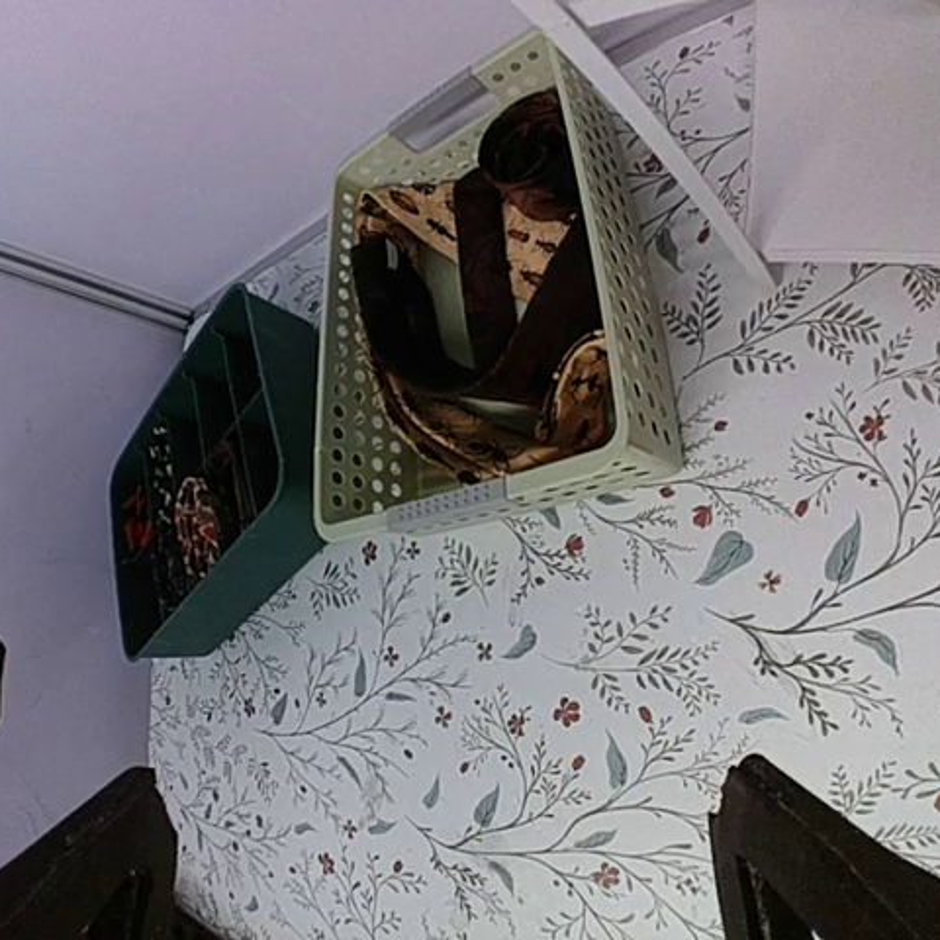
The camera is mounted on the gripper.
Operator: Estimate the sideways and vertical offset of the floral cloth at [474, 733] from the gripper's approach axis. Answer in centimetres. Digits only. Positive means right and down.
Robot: [2.3, 22.5]
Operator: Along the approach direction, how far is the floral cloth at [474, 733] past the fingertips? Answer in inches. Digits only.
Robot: 8.6
